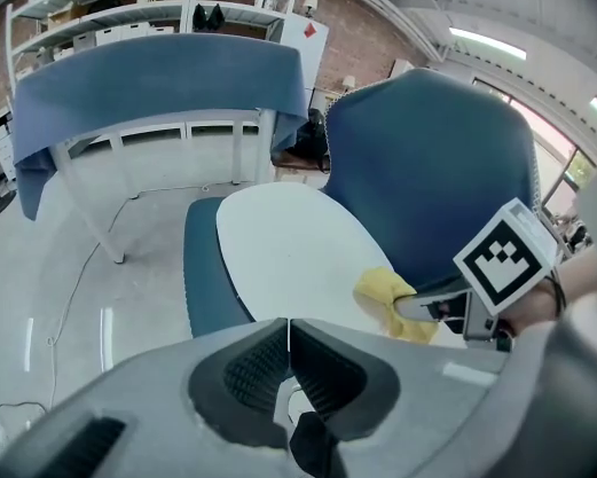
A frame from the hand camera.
Estimate depth: the white oval chair seat at 292,259. Report lengths in meters. 0.298 meters
The yellow cloth at 393,297 to the white oval chair seat at 292,259, how far, in meters? 0.172 meters
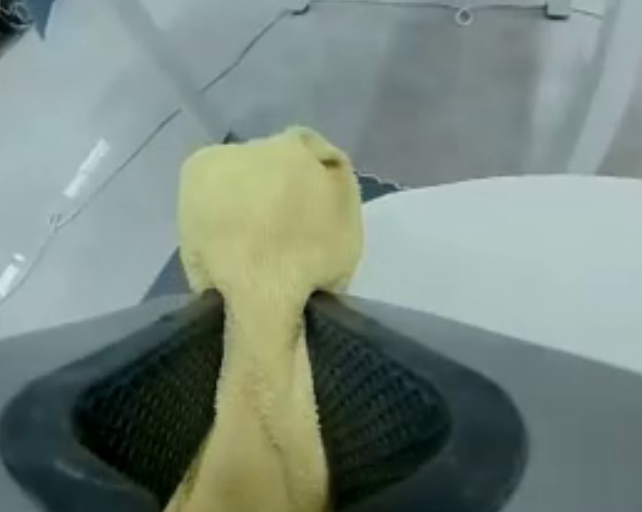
Estimate depth: the spot at pixel 456,45. Report lengths in meters. 0.743 meters
The spot at pixel 319,41 to the cloth at 267,242, how far, in meters? 0.931 meters
